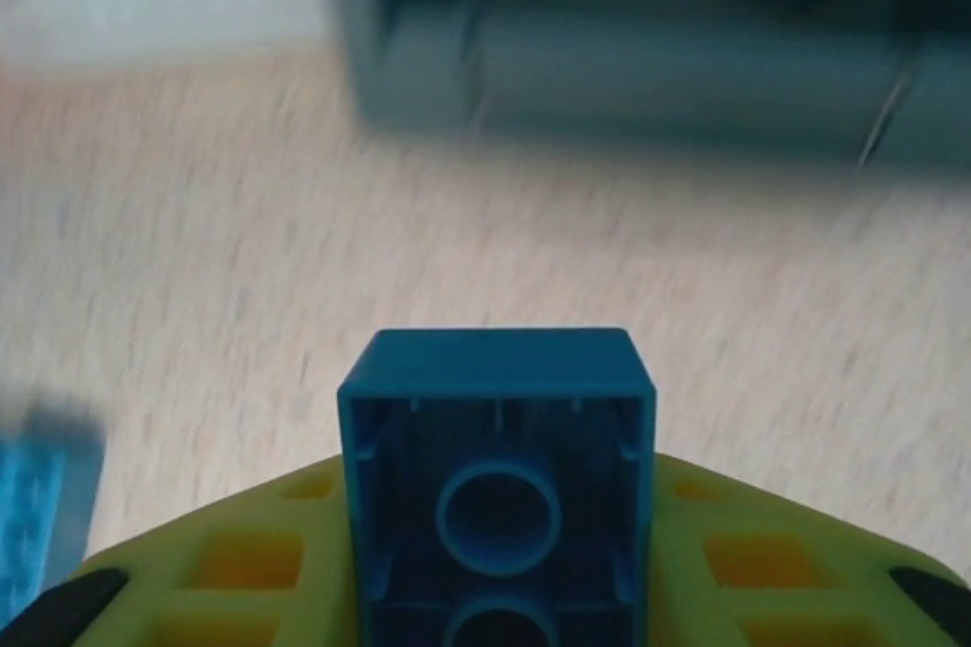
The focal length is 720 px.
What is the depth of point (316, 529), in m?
0.070
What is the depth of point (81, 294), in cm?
23.6
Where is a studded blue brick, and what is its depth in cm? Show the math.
Position in the image: (500, 443)
Endpoints: (348, 492), (649, 492)
Span in pixels = 649 - 348 = 301 px
Physical span ≈ 3.0 cm
Distance = focal length · physical span / span in pixels = 720 · 3.0 / 301 = 7.2 cm
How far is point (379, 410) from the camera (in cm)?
7.4
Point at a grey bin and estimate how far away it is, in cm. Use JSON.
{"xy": [937, 61], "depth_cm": 14.5}
